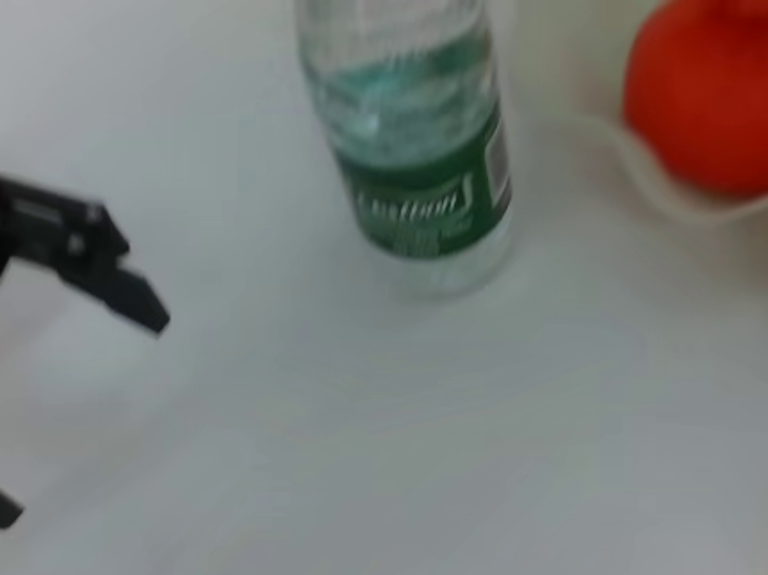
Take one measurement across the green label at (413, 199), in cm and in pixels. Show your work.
Physical span ~ 5.4 cm
Edges: (357, 216), (508, 171)
Span in the image = sqrt((508 - 357)**2 + (216 - 171)**2) = 158 px
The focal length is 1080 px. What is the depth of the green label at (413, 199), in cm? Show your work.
Depth = focal length * physical span / span in the image = 1080 * 5.4 / 158 = 36.9 cm
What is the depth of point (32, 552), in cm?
39.9
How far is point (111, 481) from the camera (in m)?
0.405
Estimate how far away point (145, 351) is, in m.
0.429
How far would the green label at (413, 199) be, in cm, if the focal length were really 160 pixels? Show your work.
Depth = focal length * physical span / span in the image = 160 * 5.4 / 158 = 5.5 cm
